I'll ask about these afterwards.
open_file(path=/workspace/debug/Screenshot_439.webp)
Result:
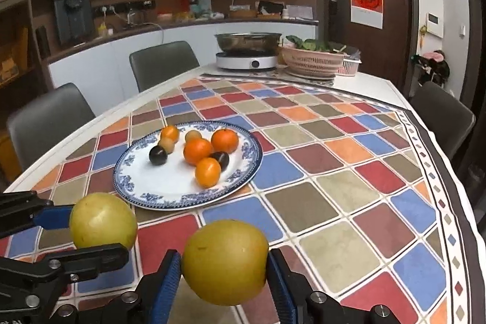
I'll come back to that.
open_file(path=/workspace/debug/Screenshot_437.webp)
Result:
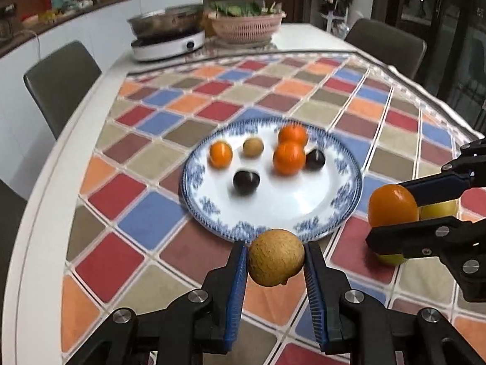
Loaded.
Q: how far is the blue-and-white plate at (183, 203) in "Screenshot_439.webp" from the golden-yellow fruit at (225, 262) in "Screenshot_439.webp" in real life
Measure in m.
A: The blue-and-white plate at (183, 203) in "Screenshot_439.webp" lies at a distance from the golden-yellow fruit at (225, 262) in "Screenshot_439.webp" of about 0.153 meters.
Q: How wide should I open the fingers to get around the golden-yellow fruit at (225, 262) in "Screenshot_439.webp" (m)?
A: Side to side, the width of the golden-yellow fruit at (225, 262) in "Screenshot_439.webp" is about 0.042 meters.
